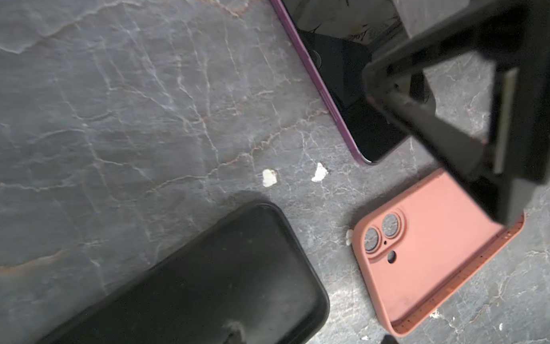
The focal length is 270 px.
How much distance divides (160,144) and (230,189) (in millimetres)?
37

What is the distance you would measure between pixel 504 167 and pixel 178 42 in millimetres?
141

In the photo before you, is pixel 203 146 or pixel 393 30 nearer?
pixel 203 146

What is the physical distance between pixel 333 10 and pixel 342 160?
0.258 ft

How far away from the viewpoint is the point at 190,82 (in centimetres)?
13.8

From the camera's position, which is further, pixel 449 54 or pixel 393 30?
pixel 393 30

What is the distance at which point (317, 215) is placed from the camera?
14.9 centimetres

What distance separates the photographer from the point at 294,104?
151mm

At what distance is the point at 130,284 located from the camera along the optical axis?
122 mm

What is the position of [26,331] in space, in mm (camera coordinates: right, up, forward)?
(-95, -58, 114)

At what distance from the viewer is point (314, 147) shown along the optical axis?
0.152 m

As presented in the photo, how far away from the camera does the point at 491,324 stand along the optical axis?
179 mm

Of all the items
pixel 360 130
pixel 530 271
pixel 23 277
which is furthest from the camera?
pixel 530 271

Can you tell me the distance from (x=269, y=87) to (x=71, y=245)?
110mm

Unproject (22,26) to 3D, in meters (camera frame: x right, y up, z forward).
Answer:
(-0.097, 0.052, 0.124)

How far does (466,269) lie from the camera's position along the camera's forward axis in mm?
172

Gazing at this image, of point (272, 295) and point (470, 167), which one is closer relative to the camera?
point (470, 167)

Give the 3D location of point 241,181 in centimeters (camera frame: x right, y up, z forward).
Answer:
(-1.6, -0.5, 14.0)

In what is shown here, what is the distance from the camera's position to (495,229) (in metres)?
0.185

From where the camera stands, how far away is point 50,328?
11.6cm

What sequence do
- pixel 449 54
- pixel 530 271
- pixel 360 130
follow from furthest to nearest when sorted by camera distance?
pixel 530 271, pixel 360 130, pixel 449 54

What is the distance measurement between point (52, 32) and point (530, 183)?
0.588 ft

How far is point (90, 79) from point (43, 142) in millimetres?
30
